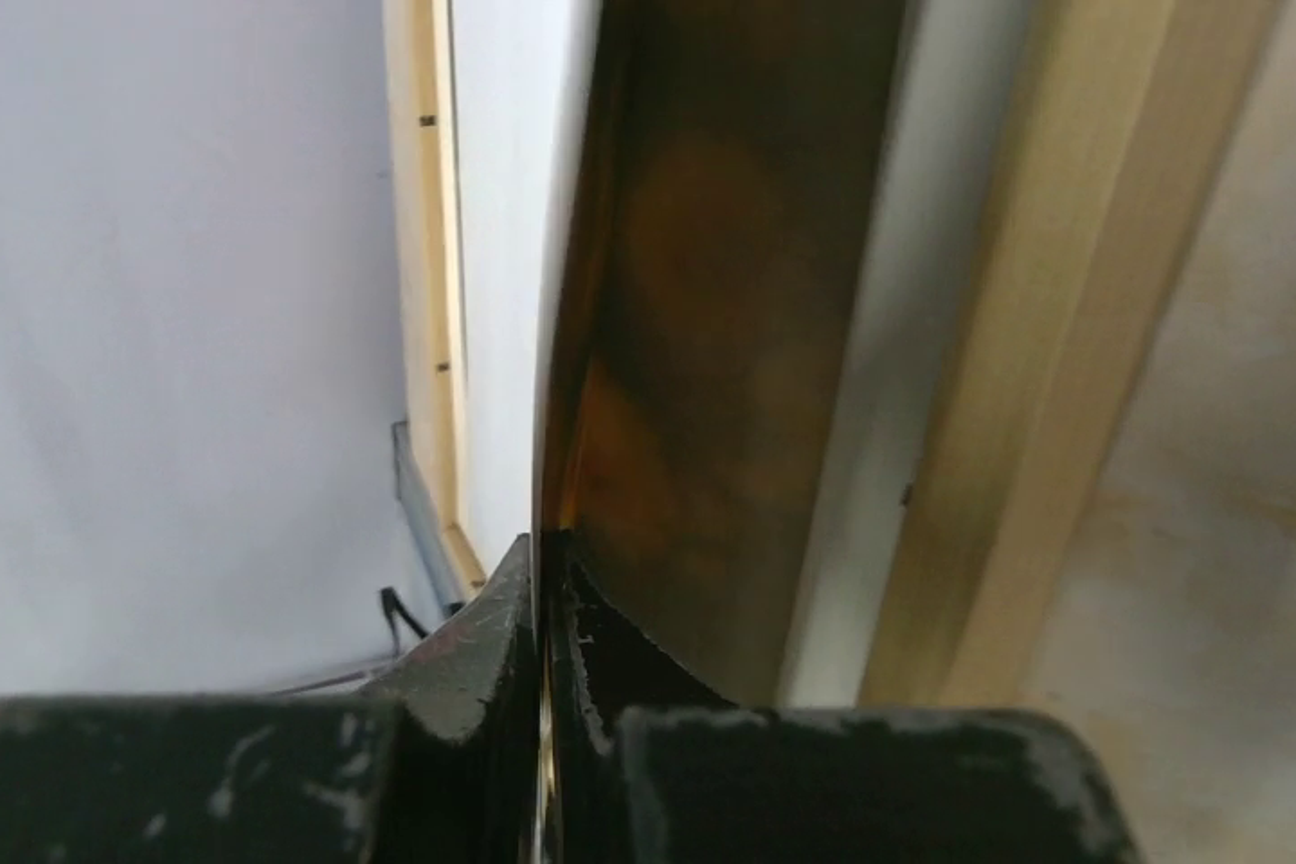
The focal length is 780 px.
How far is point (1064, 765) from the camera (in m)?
0.032
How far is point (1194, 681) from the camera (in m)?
0.092
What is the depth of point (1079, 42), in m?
0.092
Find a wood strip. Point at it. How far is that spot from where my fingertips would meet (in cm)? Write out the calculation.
Where the fingertips would meet: at (546, 545), depth ≈ 14.9 cm
Wood strip: at (1136, 76), depth ≈ 8.7 cm
Forward = object depth − fingertip depth = 8.7 − 14.9 = -6.2 cm
Right of the fingertips ≈ 6.8 cm
Down from the fingertips ≈ -6.1 cm
Straight-line distance = √(forward² + right² + down²) = √((-6.2)² + 6.8² + (-6.1)²) = 11.0 cm
